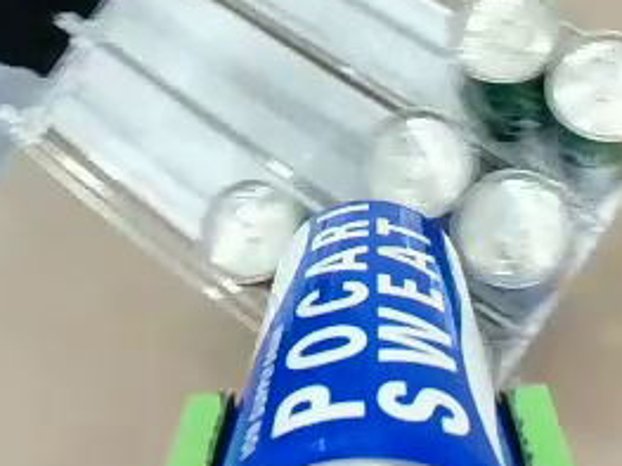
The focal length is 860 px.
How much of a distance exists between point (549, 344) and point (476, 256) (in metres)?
0.15

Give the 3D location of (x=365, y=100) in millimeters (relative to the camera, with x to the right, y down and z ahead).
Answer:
(34, -84, 533)

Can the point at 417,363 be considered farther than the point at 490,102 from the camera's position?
No

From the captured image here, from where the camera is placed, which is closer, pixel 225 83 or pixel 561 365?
pixel 561 365

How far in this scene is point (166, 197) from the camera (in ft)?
1.84

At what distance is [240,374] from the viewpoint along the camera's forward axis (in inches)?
21.02

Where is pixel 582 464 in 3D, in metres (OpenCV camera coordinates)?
(0.157, 0.138, 0.470)

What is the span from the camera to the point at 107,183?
57.7 cm

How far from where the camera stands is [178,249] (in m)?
0.56

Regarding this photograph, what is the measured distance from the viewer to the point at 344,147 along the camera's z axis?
1.744ft

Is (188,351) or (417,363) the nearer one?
(417,363)

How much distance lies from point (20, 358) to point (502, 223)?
37.4 centimetres

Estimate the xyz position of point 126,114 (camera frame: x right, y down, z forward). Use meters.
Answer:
(-0.129, -0.081, 0.578)

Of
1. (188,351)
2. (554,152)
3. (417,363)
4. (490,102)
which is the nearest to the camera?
(417,363)

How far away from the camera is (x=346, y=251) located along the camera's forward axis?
17.5cm

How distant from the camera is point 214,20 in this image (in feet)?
1.87

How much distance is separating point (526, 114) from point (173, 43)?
273mm

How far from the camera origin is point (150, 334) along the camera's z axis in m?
0.55

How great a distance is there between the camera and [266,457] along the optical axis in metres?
0.11

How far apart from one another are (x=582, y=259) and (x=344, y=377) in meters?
0.39

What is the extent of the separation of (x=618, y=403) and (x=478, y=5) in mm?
246

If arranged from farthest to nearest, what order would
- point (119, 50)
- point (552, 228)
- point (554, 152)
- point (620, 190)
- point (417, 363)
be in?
1. point (119, 50)
2. point (620, 190)
3. point (554, 152)
4. point (552, 228)
5. point (417, 363)
